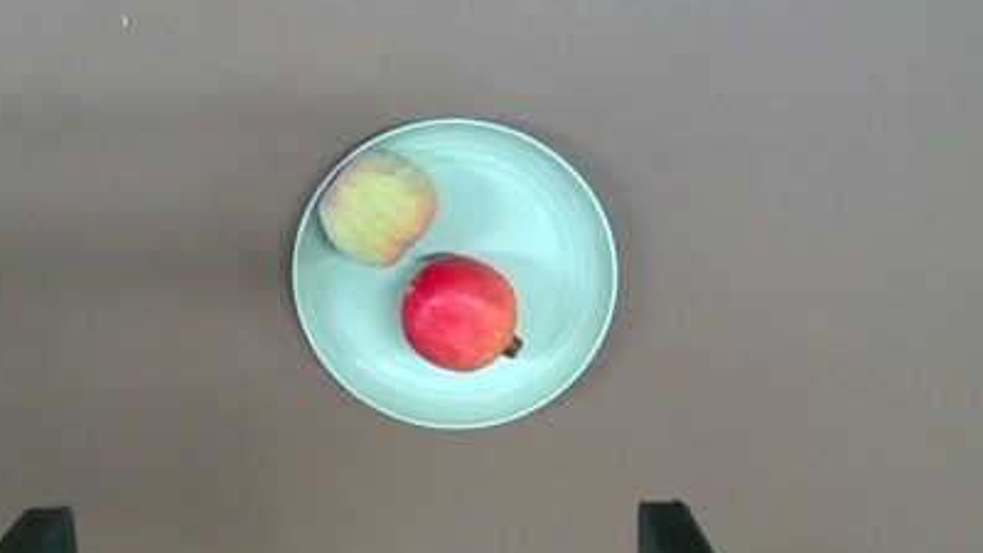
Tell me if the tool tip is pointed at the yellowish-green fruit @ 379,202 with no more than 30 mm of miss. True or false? True
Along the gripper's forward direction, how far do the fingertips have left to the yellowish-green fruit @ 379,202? 448 mm
